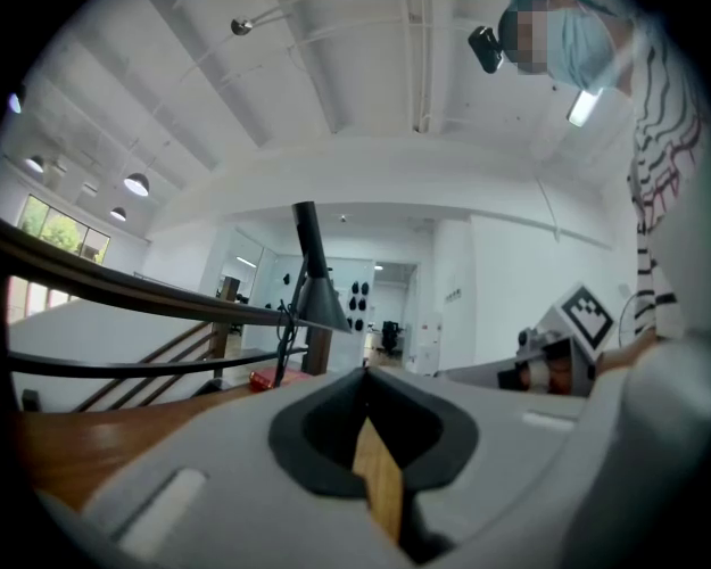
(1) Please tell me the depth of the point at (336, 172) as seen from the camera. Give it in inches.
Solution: Maybe 78.0 in.
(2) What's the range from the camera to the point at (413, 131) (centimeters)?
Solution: The depth is 190.1 cm.
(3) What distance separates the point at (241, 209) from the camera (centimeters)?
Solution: Somewhere near 223.0 cm.
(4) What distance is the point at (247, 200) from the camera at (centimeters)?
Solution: It's 226.3 cm away.
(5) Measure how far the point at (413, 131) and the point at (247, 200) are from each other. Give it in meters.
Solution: I'd say 2.698 m.
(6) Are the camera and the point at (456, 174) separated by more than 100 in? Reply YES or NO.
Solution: NO
